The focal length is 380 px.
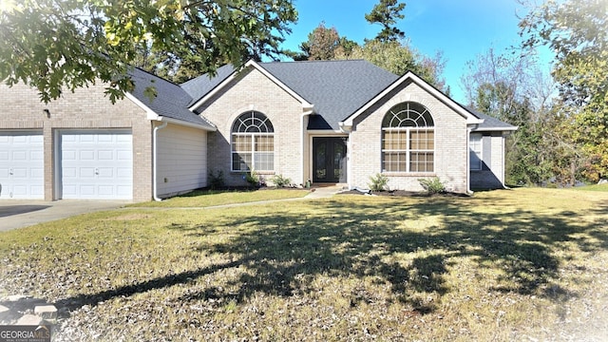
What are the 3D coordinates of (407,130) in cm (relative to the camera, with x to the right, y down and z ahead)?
(440, -172, 1623)

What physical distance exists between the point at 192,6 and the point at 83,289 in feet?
12.0

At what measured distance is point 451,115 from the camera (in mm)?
15828

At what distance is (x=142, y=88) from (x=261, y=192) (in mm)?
6308

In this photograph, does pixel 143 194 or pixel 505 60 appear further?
pixel 505 60

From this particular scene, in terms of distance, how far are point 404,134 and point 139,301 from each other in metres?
13.8

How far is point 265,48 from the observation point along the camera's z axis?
4091 cm

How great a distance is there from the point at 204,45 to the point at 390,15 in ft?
131

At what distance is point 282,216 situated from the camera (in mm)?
10414

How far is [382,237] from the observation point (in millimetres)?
7613

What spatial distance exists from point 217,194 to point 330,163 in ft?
21.8

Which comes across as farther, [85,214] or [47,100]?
[85,214]

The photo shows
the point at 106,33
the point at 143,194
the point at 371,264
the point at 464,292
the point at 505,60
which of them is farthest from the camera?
the point at 505,60

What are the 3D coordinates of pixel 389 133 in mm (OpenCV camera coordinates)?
(3669, -1619, 16406)

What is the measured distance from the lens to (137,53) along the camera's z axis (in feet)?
17.2

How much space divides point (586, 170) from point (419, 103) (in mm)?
18028

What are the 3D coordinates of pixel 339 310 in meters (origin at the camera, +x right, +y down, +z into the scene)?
(0.38, 1.50, 4.10)

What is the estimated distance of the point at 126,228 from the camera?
8531 mm

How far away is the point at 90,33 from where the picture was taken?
14.5ft

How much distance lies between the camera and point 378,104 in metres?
16.3

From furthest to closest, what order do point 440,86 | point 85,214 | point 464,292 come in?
point 440,86 > point 85,214 > point 464,292

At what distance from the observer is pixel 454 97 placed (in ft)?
113

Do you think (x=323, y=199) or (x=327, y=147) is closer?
(x=323, y=199)
